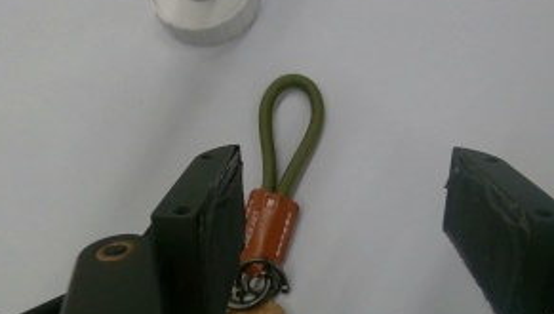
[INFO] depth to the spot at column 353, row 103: 21.8 centimeters.
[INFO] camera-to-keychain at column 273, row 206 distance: 19.9 centimeters.
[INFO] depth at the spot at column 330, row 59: 22.6 centimeters.
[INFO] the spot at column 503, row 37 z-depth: 21.5 centimeters.
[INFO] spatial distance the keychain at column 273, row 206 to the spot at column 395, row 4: 13.0 centimeters.
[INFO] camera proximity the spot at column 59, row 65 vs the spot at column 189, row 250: The spot at column 189, row 250.
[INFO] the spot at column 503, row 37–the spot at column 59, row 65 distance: 24.5 centimeters.
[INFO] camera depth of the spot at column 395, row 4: 22.8 centimeters.
